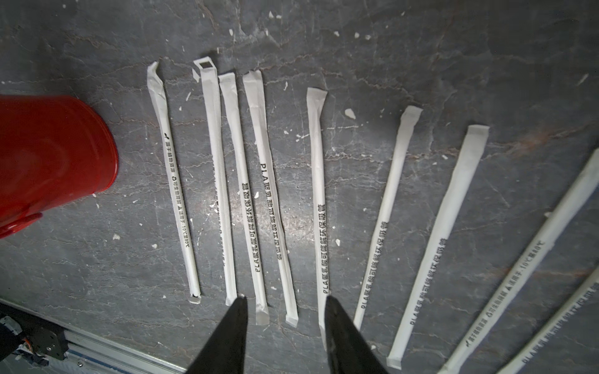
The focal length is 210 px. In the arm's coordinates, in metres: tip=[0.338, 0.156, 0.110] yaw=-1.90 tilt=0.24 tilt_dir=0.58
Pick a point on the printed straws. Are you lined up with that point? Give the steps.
Printed straws: pixel (319, 194)
Where the gripper would land: (311, 211)
Error right in the picture: about 0.007 m
Error up in the picture: about 0.017 m
Picture right, in the arm's axes = (cos(yaw), sin(yaw)) = (cos(-1.90), sin(-1.90)) = (-0.323, -0.946)
Picture up, in the arm's axes = (-sin(yaw), cos(yaw)) = (0.946, -0.323)
Move = error right * picture right + error up * picture up = 0.007 * (-0.323, -0.946) + 0.017 * (0.946, -0.323) = (0.014, -0.012) m
Goal = tip + move = (0.338, 0.156) + (0.014, -0.012) = (0.352, 0.144) m
Distance to move = sqrt(0.014^2 + (-0.012)^2) = 0.018 m
Lined up (within 0.02 m)? 0.018 < 0.02, so yes
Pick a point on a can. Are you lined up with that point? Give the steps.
Can: pixel (48, 155)
Where the gripper would land: (311, 211)
Error right in the picture: about -0.197 m
Error up in the picture: about 0.048 m
Picture right, in the arm's axes = (cos(yaw), sin(yaw)) = (cos(-1.90), sin(-1.90)) = (-0.323, -0.946)
Picture up, in the arm's axes = (-sin(yaw), cos(yaw)) = (0.946, -0.323)
Move = error right * picture right + error up * picture up = -0.197 * (-0.323, -0.946) + 0.048 * (0.946, -0.323) = (0.109, 0.171) m
Goal = tip + move = (0.338, 0.156) + (0.109, 0.171) = (0.447, 0.327) m
Distance to move = sqrt(0.109^2 + 0.171^2) = 0.203 m
Lined up (within 0.02 m)? 0.203 >= 0.02, so no
